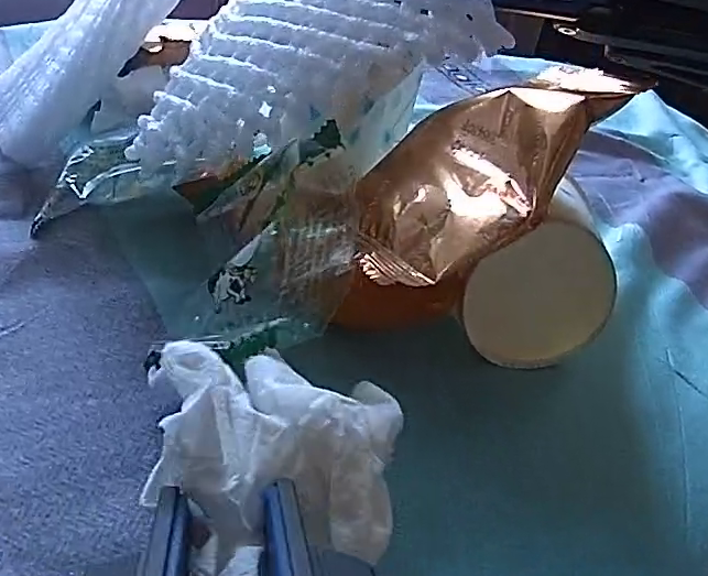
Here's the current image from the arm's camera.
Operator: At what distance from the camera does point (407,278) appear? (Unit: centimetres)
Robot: About 18.0 cm
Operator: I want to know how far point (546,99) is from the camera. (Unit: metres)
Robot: About 0.195 m
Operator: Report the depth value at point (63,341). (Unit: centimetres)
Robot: About 17.2 cm
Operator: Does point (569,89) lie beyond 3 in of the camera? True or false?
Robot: True
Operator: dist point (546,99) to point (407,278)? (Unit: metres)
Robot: About 0.072 m
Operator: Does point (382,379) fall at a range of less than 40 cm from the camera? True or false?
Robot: True
